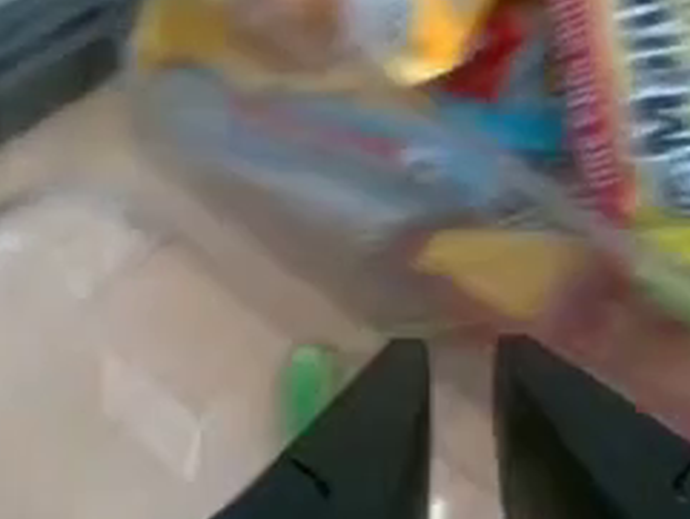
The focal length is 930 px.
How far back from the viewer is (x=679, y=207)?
19.6 cm

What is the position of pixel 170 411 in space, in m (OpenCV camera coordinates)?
(-0.043, 0.038, 0.235)

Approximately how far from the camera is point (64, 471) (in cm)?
22.1

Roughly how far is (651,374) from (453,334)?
51 mm

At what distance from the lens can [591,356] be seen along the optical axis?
0.225 metres

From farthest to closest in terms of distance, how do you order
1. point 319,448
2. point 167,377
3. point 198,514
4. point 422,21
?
point 167,377, point 198,514, point 422,21, point 319,448

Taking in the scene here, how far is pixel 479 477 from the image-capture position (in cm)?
23.7

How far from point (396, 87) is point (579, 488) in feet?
0.458

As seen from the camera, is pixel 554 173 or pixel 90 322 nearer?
pixel 554 173

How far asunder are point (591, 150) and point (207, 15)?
0.101 meters

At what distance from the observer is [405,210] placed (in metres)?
0.226

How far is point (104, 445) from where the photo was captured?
0.743 ft

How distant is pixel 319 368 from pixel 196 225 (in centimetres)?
5.9

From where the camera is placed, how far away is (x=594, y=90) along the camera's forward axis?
20.9 centimetres

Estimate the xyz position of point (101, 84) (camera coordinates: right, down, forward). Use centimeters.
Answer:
(-7.8, -5.7, 29.8)

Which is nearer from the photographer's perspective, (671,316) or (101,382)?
(671,316)

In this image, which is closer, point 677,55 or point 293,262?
point 677,55

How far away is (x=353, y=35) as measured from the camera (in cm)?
20.3

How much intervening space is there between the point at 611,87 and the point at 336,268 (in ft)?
0.297

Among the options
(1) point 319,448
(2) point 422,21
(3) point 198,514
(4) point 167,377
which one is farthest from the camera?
(4) point 167,377

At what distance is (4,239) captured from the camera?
261mm

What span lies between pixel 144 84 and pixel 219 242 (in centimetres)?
5.1

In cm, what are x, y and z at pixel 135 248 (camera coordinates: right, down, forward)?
(-5.9, -0.4, 26.6)
